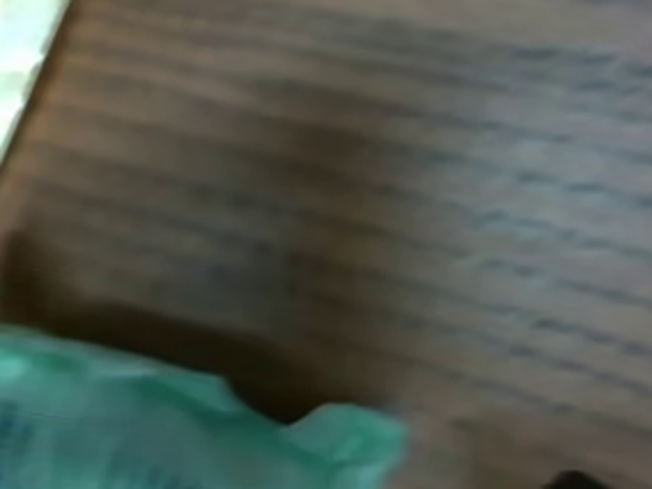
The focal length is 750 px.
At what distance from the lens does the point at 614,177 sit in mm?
130

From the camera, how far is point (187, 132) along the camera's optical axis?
13.3cm

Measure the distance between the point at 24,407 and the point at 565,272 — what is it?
3.53 inches

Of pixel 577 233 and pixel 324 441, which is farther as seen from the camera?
pixel 577 233

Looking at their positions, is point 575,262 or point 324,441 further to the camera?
point 575,262

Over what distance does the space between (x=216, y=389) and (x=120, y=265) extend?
3.7 centimetres

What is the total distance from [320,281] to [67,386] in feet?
0.158

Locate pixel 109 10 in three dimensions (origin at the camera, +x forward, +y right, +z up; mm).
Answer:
(133, -40, 44)

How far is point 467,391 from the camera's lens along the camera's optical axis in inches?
5.20

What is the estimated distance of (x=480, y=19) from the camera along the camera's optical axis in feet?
0.429

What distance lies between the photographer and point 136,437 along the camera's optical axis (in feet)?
0.343

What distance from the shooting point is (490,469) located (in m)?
0.132

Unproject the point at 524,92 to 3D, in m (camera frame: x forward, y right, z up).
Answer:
(0.131, 0.033, 0.025)

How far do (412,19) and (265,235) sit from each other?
0.148 ft

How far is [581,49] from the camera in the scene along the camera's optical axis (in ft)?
0.427

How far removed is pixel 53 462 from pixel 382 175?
0.234 ft

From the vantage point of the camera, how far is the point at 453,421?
132 mm

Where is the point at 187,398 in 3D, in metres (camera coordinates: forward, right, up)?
(0.107, -0.020, -0.022)

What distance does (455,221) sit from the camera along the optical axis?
0.432ft

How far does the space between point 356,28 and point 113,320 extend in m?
0.068

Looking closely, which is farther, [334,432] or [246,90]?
[246,90]
